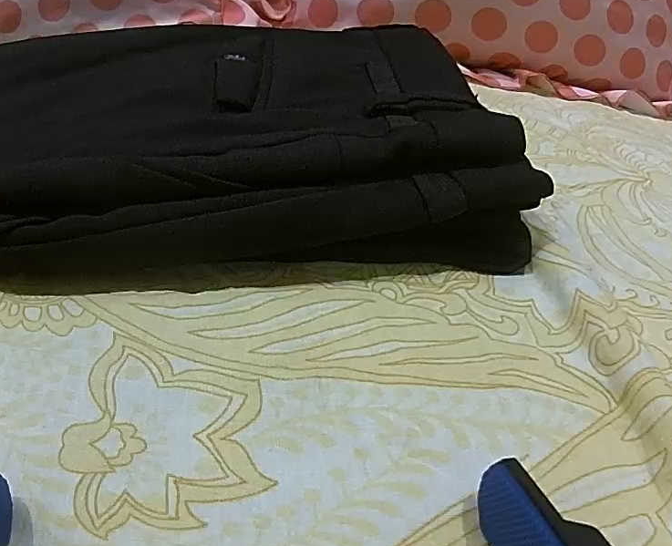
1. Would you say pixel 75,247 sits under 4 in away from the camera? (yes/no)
no
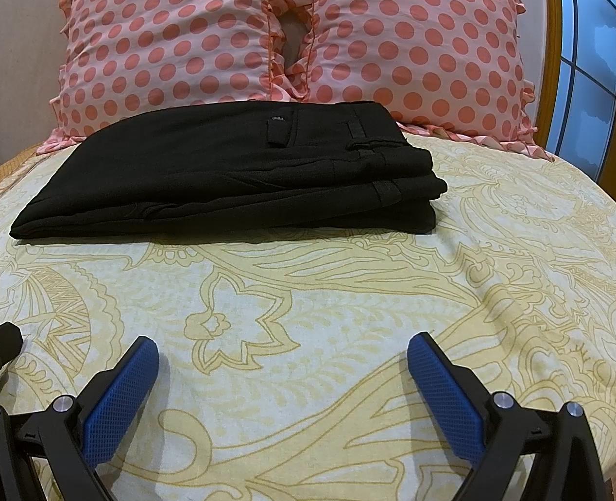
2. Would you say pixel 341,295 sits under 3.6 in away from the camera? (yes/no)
no
